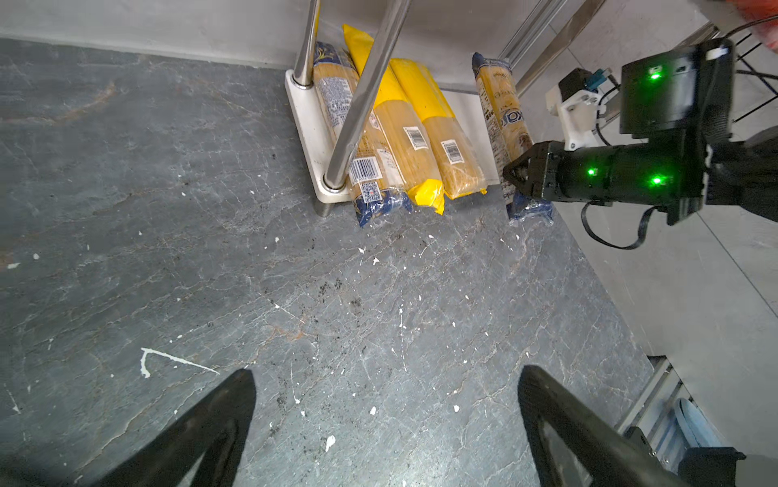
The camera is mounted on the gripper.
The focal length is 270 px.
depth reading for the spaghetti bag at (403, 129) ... 14.5 inches
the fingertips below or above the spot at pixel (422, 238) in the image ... Below
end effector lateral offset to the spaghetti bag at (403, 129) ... Right: 1.0 inches
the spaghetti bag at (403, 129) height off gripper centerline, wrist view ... Up: 1.5 inches
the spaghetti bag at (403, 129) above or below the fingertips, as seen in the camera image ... Above
